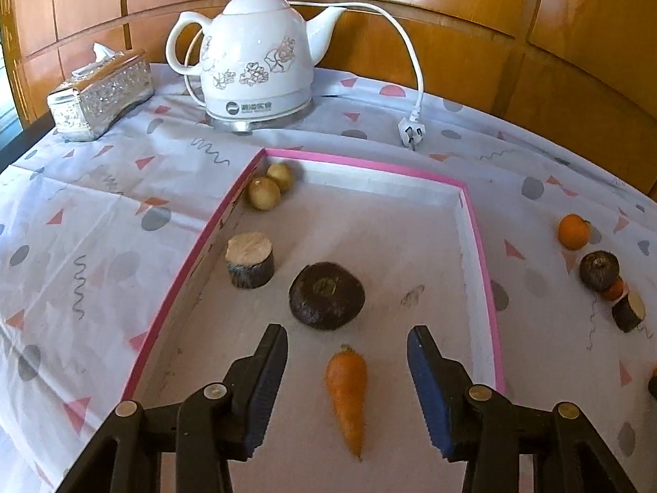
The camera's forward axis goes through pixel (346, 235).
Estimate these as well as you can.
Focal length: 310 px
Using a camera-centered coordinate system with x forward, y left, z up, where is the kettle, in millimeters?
(282, 93, 212)
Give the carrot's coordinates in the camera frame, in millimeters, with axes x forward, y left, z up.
(147, -1, -64)
